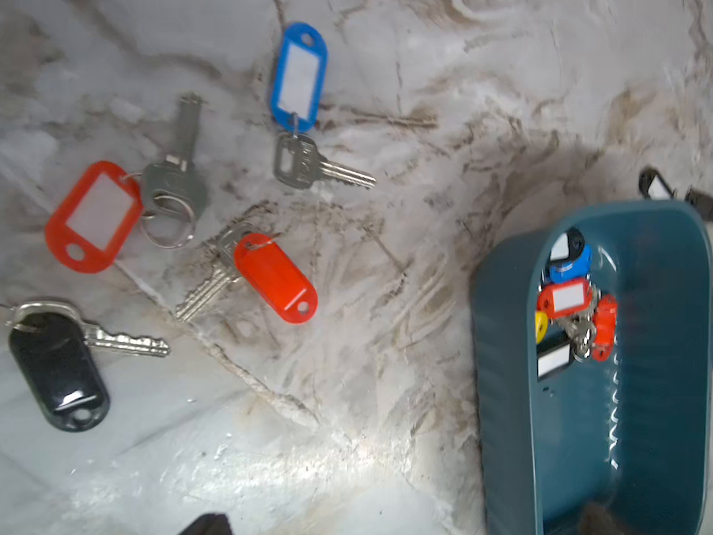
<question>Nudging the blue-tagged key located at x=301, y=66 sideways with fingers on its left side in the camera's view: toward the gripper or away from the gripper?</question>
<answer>toward the gripper</answer>
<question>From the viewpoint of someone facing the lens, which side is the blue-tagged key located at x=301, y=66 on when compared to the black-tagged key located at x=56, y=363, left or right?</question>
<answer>left</answer>
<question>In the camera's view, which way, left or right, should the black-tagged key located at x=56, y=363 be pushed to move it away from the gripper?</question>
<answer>left</answer>
